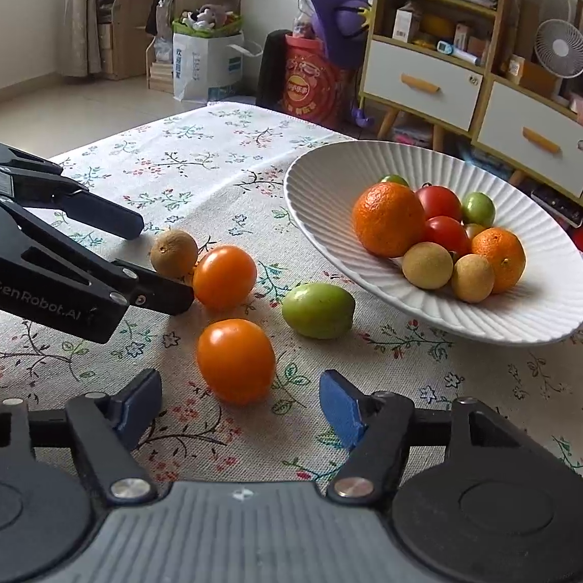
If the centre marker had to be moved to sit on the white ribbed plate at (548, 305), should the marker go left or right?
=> right
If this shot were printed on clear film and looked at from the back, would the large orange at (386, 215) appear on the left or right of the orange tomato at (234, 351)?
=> left
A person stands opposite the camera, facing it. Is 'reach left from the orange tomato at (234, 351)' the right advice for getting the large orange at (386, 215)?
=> yes
